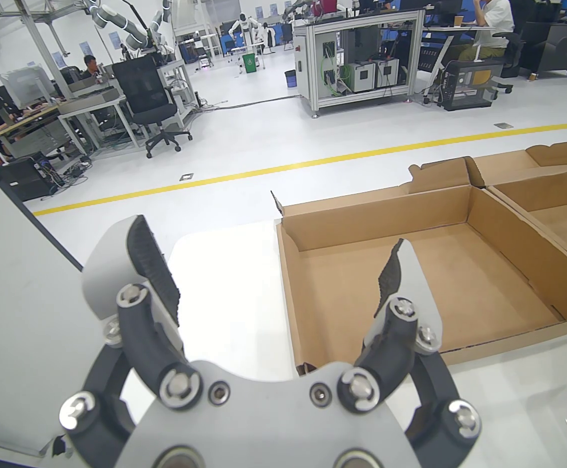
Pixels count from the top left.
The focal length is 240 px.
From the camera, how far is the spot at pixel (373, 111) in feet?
9.0ft
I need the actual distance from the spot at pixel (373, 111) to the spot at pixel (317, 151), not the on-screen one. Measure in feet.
3.6ft
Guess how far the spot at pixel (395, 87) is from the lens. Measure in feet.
9.3ft
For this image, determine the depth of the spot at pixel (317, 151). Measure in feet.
7.4ft
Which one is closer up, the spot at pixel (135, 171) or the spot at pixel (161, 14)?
The spot at pixel (135, 171)
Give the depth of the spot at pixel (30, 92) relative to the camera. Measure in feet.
10.0ft
